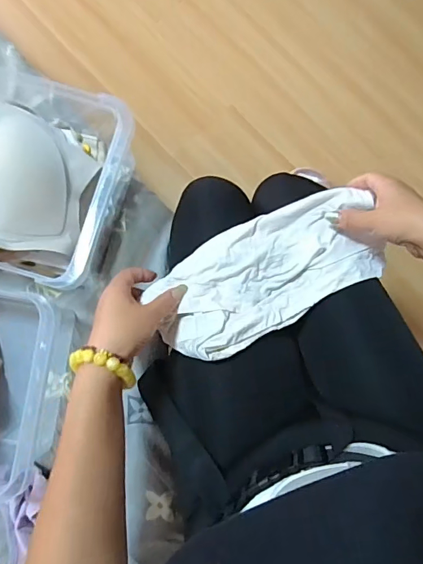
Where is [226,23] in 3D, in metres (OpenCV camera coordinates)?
(0.045, -0.643, 1.143)

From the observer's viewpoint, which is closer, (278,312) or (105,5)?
(278,312)

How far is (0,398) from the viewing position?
2.013 feet

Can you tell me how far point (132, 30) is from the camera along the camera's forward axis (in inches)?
45.80

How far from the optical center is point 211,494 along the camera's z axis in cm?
45.1

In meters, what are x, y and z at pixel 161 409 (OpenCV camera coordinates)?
(-0.056, 0.149, 0.512)

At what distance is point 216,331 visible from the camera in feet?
1.60

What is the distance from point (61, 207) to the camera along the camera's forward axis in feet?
1.73

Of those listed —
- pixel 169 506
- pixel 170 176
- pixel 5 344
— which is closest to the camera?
pixel 169 506

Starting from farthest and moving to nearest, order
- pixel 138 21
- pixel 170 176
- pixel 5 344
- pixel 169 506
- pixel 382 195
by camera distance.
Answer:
1. pixel 138 21
2. pixel 170 176
3. pixel 5 344
4. pixel 169 506
5. pixel 382 195

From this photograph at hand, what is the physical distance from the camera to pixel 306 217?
21.15 inches

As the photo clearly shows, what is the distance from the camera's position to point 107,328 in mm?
441

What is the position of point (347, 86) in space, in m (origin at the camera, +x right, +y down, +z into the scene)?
(0.345, -0.485, 1.106)

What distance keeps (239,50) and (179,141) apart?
283mm

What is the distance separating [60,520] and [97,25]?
117.5 cm

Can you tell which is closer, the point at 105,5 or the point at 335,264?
the point at 335,264

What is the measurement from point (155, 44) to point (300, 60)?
14.40 inches

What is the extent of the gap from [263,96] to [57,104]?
1.973ft

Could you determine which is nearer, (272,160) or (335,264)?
(335,264)

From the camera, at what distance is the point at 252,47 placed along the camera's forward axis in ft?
3.71

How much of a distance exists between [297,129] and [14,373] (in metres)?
0.85

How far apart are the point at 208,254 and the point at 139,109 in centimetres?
74.2

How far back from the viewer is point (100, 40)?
1164 millimetres
